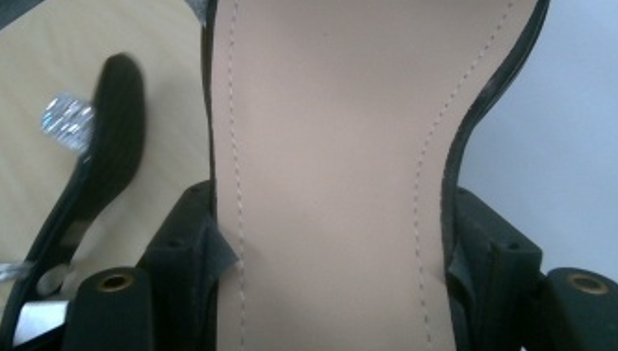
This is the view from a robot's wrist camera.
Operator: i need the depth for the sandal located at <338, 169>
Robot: 8.2cm
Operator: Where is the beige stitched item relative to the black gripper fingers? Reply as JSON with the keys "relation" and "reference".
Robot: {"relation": "between", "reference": "black gripper fingers"}
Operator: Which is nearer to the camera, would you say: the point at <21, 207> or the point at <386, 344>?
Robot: the point at <386, 344>
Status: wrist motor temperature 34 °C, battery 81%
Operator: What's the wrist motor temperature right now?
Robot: 34 °C
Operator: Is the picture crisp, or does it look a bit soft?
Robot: A bit soft and grainy
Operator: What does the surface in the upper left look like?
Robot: Pale, light wood-like surface
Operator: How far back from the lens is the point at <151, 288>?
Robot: 6.9cm
